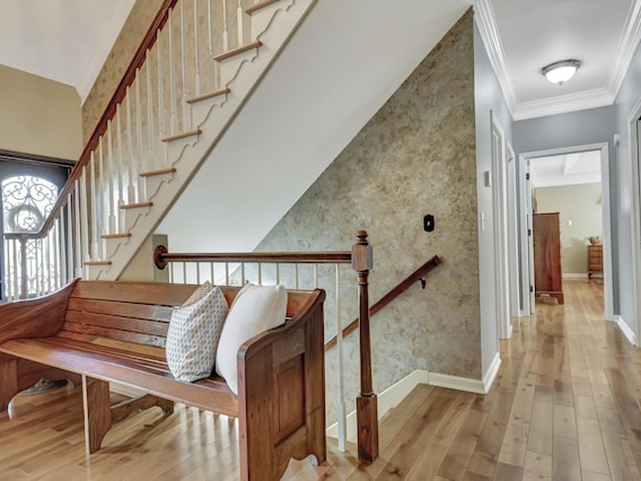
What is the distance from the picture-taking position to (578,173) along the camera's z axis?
29.1 ft

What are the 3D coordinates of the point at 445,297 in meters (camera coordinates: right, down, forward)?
(0.84, 0.38, 2.59)

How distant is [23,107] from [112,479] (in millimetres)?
4332

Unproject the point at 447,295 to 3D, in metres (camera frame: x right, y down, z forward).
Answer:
(0.85, 0.37, 2.58)

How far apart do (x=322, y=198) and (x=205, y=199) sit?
1.02m

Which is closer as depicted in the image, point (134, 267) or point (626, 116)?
point (134, 267)

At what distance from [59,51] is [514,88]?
512cm

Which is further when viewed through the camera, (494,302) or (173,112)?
(494,302)

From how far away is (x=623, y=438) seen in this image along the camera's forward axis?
1870 millimetres

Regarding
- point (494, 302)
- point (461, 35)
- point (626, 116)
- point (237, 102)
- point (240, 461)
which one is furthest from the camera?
point (626, 116)

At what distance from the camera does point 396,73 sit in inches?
103

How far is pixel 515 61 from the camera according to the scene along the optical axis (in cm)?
357

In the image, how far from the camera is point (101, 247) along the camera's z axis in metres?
2.77

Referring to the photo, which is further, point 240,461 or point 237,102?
point 237,102

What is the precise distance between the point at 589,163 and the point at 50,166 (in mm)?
9314

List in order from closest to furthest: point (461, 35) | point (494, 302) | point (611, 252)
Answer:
point (461, 35)
point (494, 302)
point (611, 252)

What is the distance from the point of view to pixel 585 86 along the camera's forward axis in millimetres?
4239

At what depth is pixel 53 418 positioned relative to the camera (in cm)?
230

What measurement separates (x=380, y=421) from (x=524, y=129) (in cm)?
423

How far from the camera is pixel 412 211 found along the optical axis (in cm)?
274

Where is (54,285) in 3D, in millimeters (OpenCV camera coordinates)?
(-2388, 401, 3458)

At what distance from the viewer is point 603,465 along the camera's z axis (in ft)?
5.44

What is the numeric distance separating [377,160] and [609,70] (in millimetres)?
2839
